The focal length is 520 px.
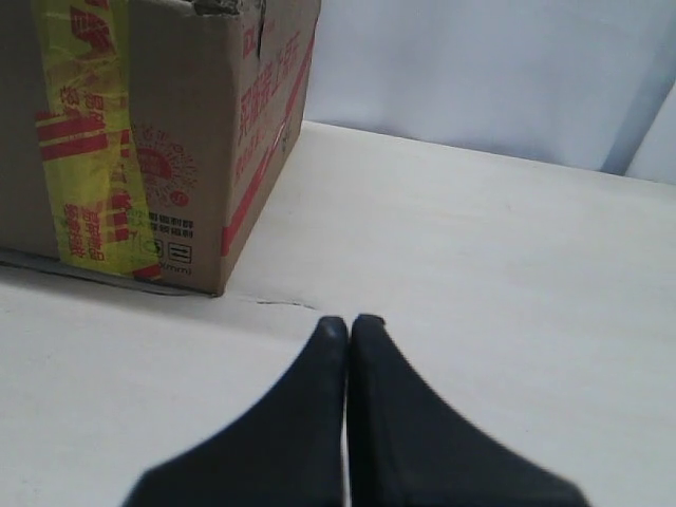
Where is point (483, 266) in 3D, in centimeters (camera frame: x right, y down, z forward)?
(13.2, 3.1, 46.9)

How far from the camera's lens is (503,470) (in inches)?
2.34

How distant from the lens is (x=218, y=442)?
0.212 feet

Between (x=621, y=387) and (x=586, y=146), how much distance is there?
0.389m

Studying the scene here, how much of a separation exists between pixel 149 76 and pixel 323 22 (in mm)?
373

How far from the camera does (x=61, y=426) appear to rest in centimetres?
28.9

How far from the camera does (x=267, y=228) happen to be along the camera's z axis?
1.544ft

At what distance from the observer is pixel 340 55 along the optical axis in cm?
64.1

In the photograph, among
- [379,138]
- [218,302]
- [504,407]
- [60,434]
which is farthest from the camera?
[379,138]

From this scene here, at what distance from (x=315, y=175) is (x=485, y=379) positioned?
0.289 metres

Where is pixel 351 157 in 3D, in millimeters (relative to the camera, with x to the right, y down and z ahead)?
(17, -88, 610)

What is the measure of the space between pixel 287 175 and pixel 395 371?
477 mm

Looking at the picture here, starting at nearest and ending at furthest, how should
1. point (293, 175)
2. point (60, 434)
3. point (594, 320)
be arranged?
point (60, 434)
point (594, 320)
point (293, 175)

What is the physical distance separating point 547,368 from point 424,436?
34.7cm

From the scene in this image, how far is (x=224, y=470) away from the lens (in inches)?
2.21

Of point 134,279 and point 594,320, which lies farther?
point 594,320

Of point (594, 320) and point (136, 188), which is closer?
point (136, 188)

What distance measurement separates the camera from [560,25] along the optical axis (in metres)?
0.598

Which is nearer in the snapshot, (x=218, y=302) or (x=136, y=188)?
(x=136, y=188)

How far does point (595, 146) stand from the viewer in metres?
0.671

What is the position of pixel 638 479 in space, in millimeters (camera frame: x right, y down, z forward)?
(180, 147, 313)

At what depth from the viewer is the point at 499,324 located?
1.341ft

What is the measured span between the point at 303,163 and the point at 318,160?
0.064 feet
